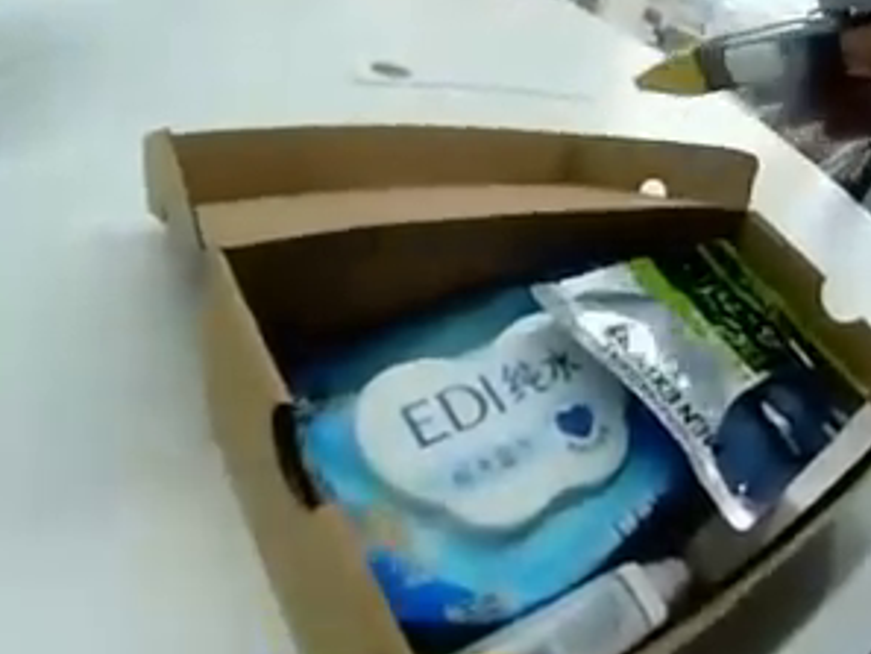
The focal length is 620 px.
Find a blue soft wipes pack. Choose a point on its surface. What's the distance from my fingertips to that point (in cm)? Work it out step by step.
Where the fingertips would meet: at (406, 633), depth ~ 12.4 cm
Blue soft wipes pack: at (491, 464), depth ~ 21.4 cm
Forward = object depth - fingertip depth = 21.4 - 12.4 = 9.0 cm
Right of the fingertips ~ 2.8 cm
Down from the fingertips ~ -2.6 cm
Distance = sqrt(forward**2 + right**2 + down**2) = sqrt(9.0**2 + 2.8**2 + (-2.6)**2) = 9.8 cm
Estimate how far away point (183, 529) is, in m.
0.210
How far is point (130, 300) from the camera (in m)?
0.275
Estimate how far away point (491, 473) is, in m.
0.212
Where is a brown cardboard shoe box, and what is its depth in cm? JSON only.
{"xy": [326, 236], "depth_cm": 19.3}
